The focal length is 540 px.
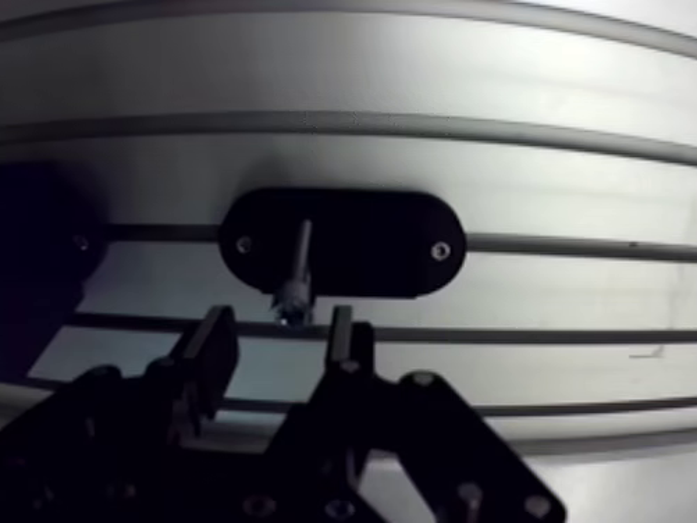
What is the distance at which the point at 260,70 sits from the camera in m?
0.199

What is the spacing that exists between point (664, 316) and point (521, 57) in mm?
155

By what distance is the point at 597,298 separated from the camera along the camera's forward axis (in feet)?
0.786

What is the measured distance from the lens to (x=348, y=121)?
21.3 cm

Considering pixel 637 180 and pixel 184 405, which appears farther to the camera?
pixel 637 180

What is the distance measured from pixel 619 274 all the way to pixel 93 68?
25.8 cm

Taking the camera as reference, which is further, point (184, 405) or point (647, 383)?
point (647, 383)

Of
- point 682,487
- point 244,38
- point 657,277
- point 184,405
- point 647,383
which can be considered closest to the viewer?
point 184,405

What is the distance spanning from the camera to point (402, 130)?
0.700 feet

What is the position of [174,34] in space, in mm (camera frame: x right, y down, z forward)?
(-71, -91, 192)

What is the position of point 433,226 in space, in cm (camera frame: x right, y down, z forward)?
(3.4, -1.4, 21.4)

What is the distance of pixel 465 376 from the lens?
0.861 feet

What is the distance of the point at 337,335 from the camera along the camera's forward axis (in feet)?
0.504

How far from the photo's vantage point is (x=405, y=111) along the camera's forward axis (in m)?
0.204

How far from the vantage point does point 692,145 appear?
0.202 meters

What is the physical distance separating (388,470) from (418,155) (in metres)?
0.177

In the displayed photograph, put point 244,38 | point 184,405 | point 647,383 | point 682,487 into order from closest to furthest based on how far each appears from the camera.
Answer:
1. point 184,405
2. point 244,38
3. point 647,383
4. point 682,487

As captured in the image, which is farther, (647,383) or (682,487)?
(682,487)

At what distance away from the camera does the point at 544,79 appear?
0.195m

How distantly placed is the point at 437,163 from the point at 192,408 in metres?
0.137

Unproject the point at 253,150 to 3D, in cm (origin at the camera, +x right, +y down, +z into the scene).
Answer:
(-3.9, -4.5, 21.4)

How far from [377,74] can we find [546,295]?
128 millimetres

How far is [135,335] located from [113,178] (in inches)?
3.32
